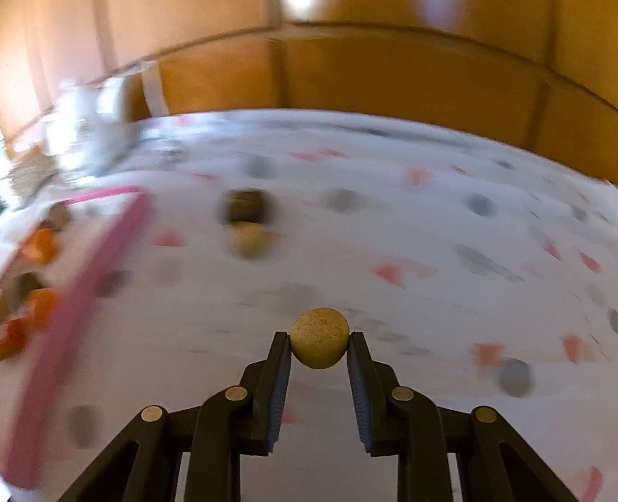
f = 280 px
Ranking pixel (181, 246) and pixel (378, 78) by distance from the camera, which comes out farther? Pixel (378, 78), it's more distant.
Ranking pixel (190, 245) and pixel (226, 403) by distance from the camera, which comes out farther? Pixel (190, 245), it's more distant.
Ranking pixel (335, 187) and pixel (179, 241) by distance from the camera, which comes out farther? Pixel (335, 187), it's more distant.
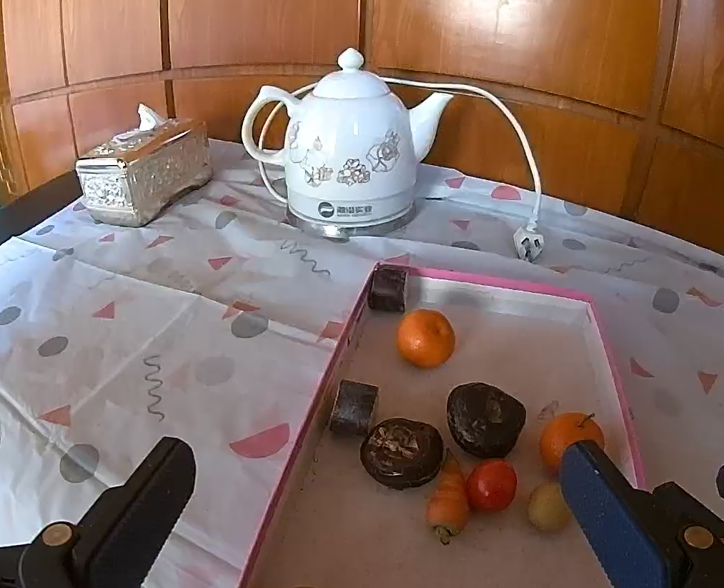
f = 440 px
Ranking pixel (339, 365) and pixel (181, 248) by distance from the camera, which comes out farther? Pixel (181, 248), it's more distant.
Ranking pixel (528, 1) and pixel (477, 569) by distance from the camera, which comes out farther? Pixel (528, 1), it's more distant.
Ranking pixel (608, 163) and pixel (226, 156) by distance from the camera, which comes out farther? Pixel (226, 156), it's more distant.
